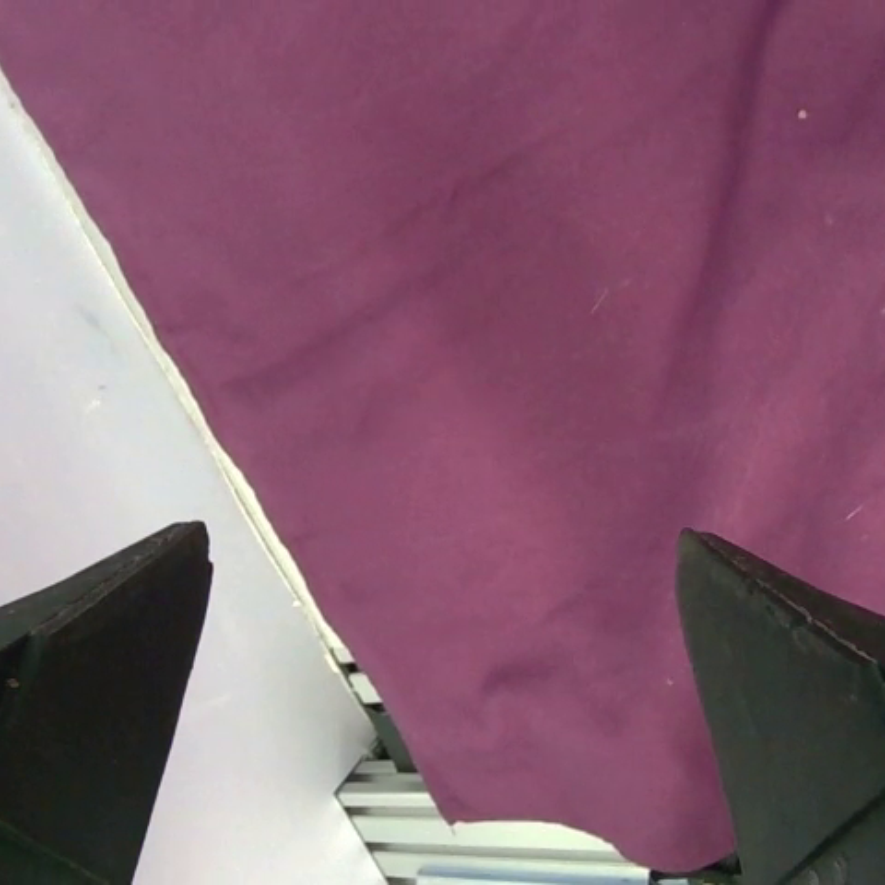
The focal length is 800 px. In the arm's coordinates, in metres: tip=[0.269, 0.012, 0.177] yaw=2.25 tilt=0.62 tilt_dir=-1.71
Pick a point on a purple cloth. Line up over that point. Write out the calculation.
Purple cloth: at (607, 275)
Where the gripper would land: (649, 325)
Offset right in the picture ≈ -0.016 m
Offset up in the picture ≈ 0.017 m
Picture right, in the arm's axes = (cos(yaw), sin(yaw)) = (cos(2.25), sin(2.25)) = (-0.628, 0.778)
Picture up, in the arm's axes = (-sin(yaw), cos(yaw)) = (-0.778, -0.628)
Move = offset right × picture right + offset up × picture up = -0.016 × (-0.628, 0.778) + 0.017 × (-0.778, -0.628) = (-0.003, -0.023) m
Goal = tip + move = (0.269, 0.012) + (-0.003, -0.023) = (0.266, -0.011) m
Distance to move = √((-0.003)² + (-0.023)²) = 0.023 m
Lined up before the move (within 0.02 m)? 0.023 ≥ 0.02, so no
